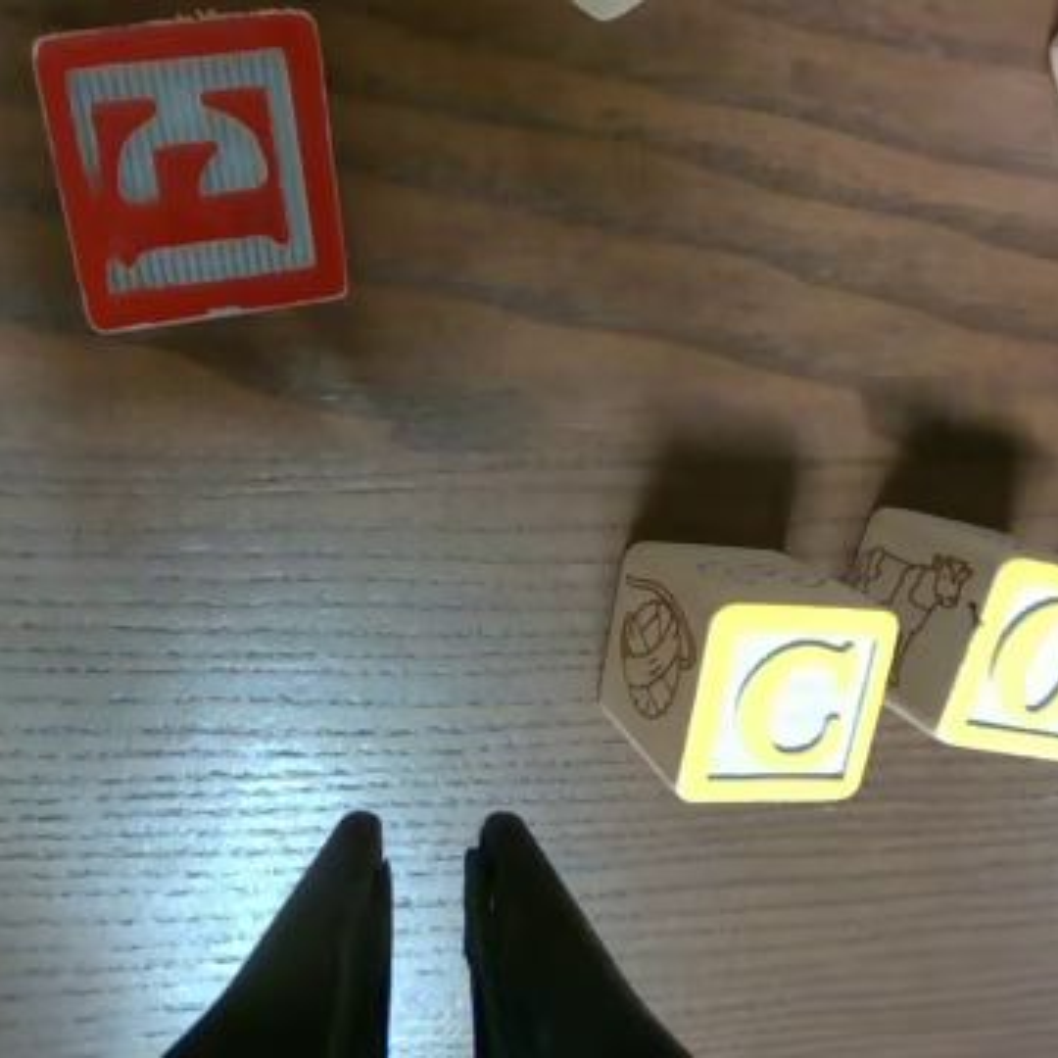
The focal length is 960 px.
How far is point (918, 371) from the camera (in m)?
0.158
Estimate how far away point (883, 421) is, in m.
0.159
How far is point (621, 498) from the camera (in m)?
0.153
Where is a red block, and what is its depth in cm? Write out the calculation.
Pixel: (183, 101)
Edge pixels: (59, 187), (329, 148)
Apparent size = sqrt((329 - 59)**2 + (187 - 148)**2) = 273 px
Actual size ~ 2.8 cm
Depth = focal length * actual size / apparent size = 960 * 2.8 / 273 = 9.8 cm
